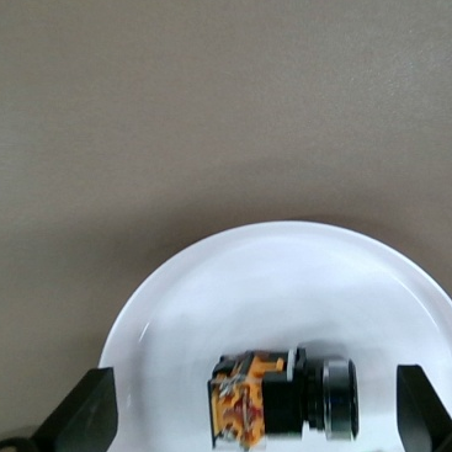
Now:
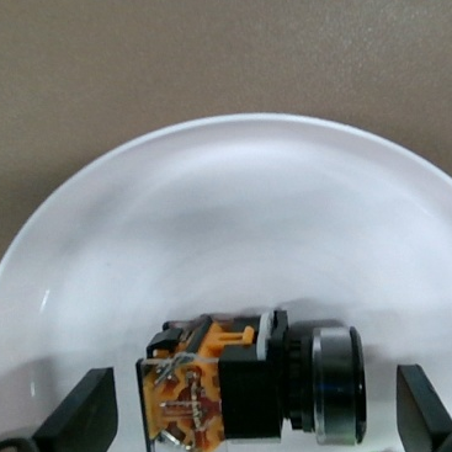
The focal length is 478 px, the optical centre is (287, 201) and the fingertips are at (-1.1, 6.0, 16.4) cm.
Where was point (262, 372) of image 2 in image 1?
[290, 389]
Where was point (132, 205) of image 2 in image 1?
[200, 276]
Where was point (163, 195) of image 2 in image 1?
[220, 269]
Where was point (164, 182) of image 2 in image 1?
[221, 261]
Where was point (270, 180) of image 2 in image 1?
[293, 259]
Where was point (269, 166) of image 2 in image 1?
[292, 251]
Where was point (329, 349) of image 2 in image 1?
[334, 375]
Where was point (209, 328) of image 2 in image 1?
[253, 359]
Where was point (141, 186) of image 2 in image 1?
[206, 264]
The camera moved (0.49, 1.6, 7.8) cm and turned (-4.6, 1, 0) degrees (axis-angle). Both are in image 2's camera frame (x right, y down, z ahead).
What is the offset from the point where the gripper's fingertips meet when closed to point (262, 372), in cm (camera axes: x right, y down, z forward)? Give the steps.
Same point in image 1: (290, 389)
Lens distortion: small
With the camera's turn undone = (290, 389) rotated by (4.6, -1, 0) degrees = (282, 346)
Disparity in y = 346 − 372 = -26 px
Pixels from centre = 346 − 201 = 145 px
Depth = (focal length × move down − pixels from centre × move ahead) ÷ disparity = (478 × 1.6 − 145 × 7.8) ÷ (-26) = (764.8 − 1131) ÷ (-26) = -366.2 ÷ (-26) = 14.1 cm
Right of the camera = (x − centre x) × depth ÷ focal length = (262 − 287) × 14.1 ÷ 478 = -0.7 cm
Down from the camera = (y − centre y) × depth ÷ focal length = (372 − 201) × 14.1 ÷ 478 = 5.0 cm
From the fingertips = (right, down, depth) − fingertips = (-0.7, 5.0, 14.1) − (-1.1, 6.0, 16.4) = (0.4, -1.0, -2.3) cm
Between the fingers? maybe
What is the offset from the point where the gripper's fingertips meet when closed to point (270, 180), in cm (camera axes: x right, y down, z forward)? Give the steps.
Same point in image 1: (293, 259)
Lens distortion: small
With the camera's turn undone = (293, 259) rotated by (4.6, -1, 0) degrees = (285, 220)
Disparity in y = 220 − 180 = 40 px
Pixels from centre = 220 − 201 = 19 px
Depth = (focal length × move down − pixels from centre × move ahead) ÷ disparity = (478 × 1.6 − 19 × 7.8) ÷ 40 = (764.8 − 148.2) ÷ 40 = 616.6 ÷ 40 = 15.4 cm
Right of the camera = (x − centre x) × depth ÷ focal length = (270 − 287) × 15.4 ÷ 478 = -0.5 cm
Down from the camera = (y − centre y) × depth ÷ focal length = (180 − 201) × 15.4 ÷ 478 = -0.7 cm
From the fingertips = (right, down, depth) − fingertips = (-0.5, -0.7, 15.4) − (-1.1, 6.0, 16.4) = (0.6, -6.7, -1.0) cm
Between the fingers? no
